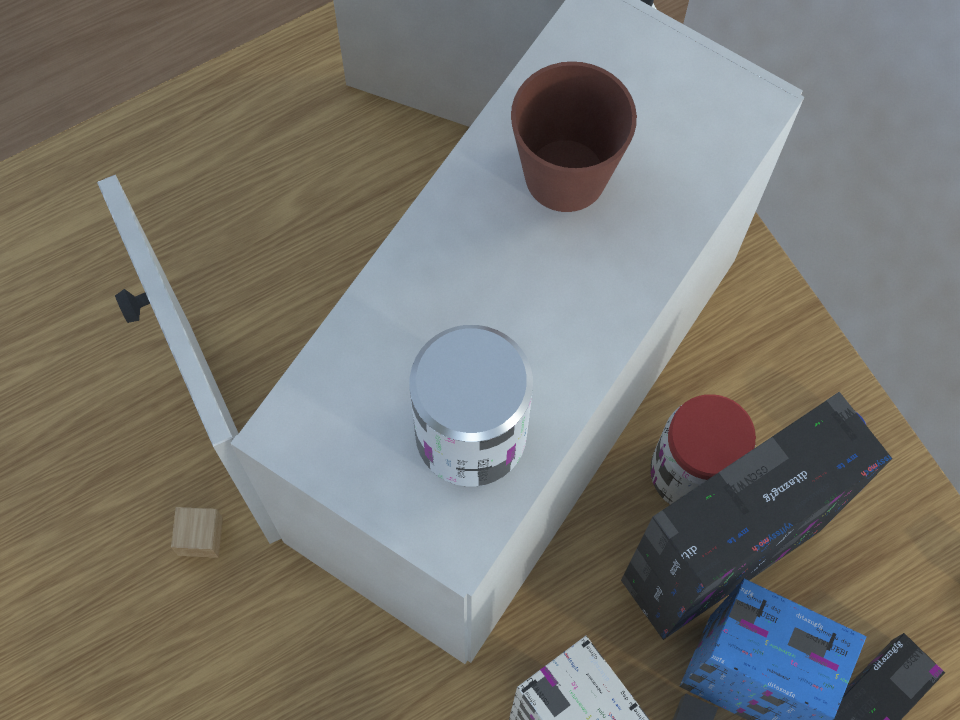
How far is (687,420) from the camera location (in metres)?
1.149

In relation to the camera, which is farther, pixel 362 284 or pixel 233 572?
pixel 233 572

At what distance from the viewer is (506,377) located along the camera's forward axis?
0.852 meters

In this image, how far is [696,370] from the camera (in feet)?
4.211

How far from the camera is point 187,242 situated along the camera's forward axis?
4.340 ft

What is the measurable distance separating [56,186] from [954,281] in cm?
96.9

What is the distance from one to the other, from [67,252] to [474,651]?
527mm

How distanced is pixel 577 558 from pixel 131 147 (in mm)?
571

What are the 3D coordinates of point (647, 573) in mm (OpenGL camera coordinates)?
(131, -166, -1116)

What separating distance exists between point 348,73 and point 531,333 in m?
0.480

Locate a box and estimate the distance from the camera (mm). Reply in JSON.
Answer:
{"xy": [752, 514], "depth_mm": 1006}

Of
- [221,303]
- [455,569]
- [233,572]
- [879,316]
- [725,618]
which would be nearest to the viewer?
[455,569]

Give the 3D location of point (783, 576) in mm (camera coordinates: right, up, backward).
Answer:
(259, -184, -1220)

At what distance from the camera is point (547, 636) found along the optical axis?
47.28 inches

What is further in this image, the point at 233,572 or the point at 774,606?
the point at 233,572

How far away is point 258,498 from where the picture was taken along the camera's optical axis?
109.6 cm

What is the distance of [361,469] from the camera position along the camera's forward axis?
94.6 cm

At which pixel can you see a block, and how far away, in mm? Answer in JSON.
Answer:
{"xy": [197, 532], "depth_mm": 1194}

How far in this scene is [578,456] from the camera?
1.033 meters
